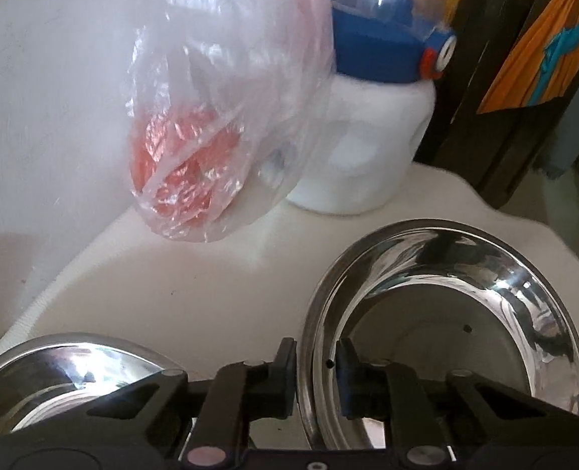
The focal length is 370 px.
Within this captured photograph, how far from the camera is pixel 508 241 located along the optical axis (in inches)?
10.03

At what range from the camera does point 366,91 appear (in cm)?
18.0

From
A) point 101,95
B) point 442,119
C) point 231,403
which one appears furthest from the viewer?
point 442,119

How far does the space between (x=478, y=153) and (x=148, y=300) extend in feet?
2.381

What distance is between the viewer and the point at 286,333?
0.192 m

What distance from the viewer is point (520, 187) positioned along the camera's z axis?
4.529 ft

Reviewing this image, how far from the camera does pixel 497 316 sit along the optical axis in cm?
18.1

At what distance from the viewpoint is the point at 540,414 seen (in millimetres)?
65

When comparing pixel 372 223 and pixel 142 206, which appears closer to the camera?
pixel 142 206

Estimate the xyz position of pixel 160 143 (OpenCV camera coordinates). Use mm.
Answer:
(-63, -45, 172)

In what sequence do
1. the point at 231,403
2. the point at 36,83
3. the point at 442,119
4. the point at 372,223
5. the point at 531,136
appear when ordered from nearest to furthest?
the point at 231,403 < the point at 36,83 < the point at 372,223 < the point at 442,119 < the point at 531,136

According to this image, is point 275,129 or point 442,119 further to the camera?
point 442,119

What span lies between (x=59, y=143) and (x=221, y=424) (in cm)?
17.0

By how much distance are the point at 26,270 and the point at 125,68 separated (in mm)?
125

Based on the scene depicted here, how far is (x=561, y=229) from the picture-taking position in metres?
1.277

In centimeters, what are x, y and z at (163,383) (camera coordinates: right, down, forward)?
(-3.3, 3.7, 8.6)

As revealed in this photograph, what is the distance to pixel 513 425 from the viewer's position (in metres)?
0.060

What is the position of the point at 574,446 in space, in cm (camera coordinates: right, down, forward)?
(5.5, 4.0, 4.8)

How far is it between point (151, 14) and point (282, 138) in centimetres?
9.1

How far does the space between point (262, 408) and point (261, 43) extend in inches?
5.01

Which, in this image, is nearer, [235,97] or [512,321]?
[235,97]

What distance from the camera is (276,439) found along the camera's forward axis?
6.12 inches

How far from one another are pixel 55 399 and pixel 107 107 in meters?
0.150
